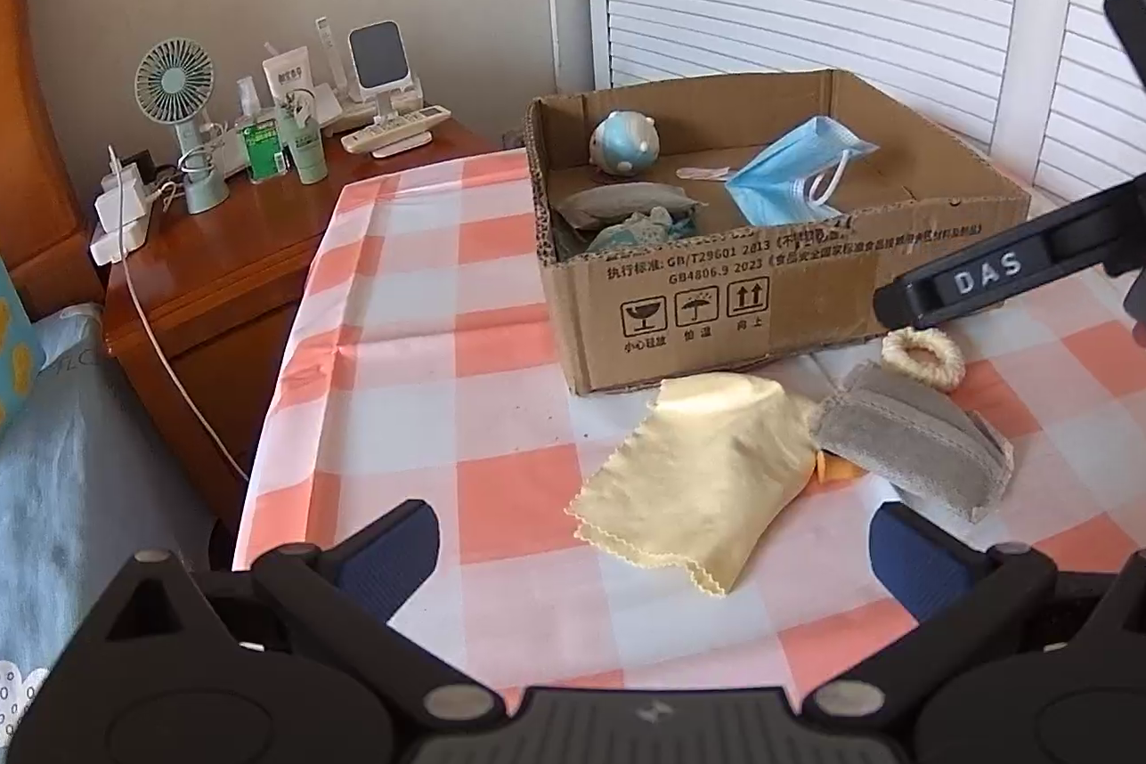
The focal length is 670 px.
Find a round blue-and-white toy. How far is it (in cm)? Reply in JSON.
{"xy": [624, 143], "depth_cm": 43.9}
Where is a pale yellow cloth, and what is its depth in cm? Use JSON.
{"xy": [688, 492], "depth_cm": 26.3}
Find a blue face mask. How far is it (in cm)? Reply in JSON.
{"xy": [777, 187], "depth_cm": 38.2}
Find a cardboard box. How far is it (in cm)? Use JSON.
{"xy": [733, 296], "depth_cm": 29.5}
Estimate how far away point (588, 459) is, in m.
0.288
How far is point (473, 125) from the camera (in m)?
1.041
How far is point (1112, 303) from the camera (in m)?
0.355
